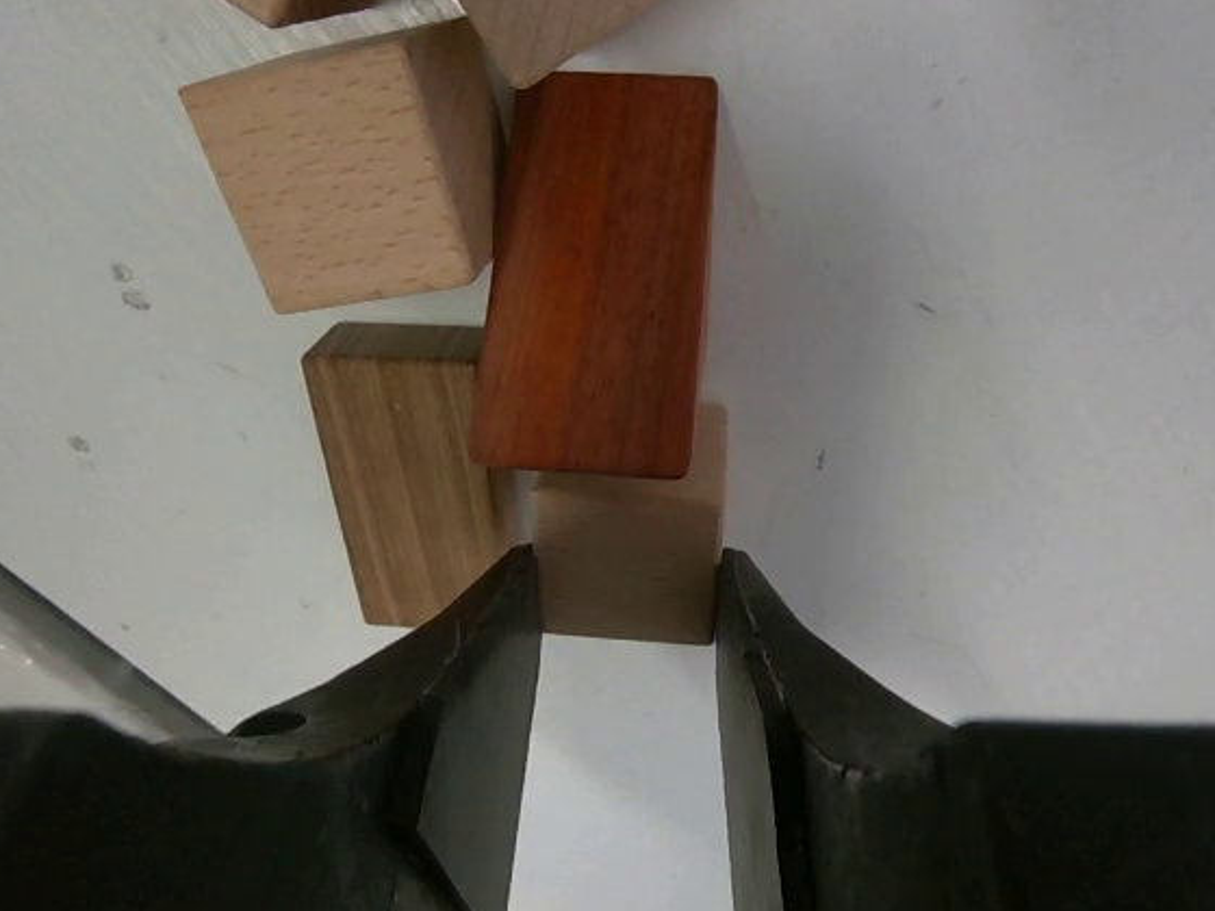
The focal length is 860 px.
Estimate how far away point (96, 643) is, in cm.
20.2
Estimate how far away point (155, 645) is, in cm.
20.0
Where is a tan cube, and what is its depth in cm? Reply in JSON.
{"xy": [350, 150], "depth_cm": 10.4}
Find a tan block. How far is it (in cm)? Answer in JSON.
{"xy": [428, 519], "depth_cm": 15.3}
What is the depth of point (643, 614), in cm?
14.2
